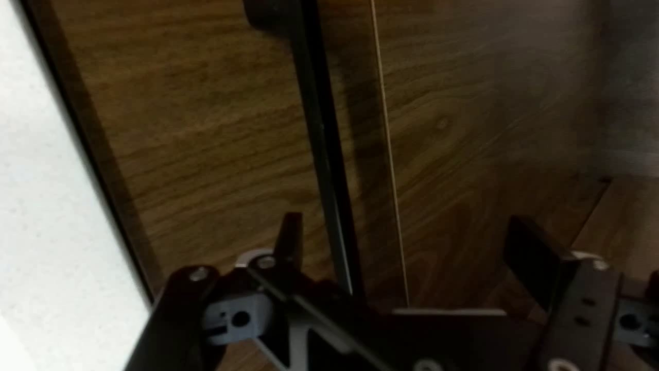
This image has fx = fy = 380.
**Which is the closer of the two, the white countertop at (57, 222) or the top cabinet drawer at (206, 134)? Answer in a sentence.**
That's the white countertop.

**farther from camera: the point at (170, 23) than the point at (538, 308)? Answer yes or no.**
no

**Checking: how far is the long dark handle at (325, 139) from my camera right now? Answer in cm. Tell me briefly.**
Estimated at 15.4 cm.

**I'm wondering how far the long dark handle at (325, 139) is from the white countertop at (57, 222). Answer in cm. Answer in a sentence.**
It's about 9.5 cm.

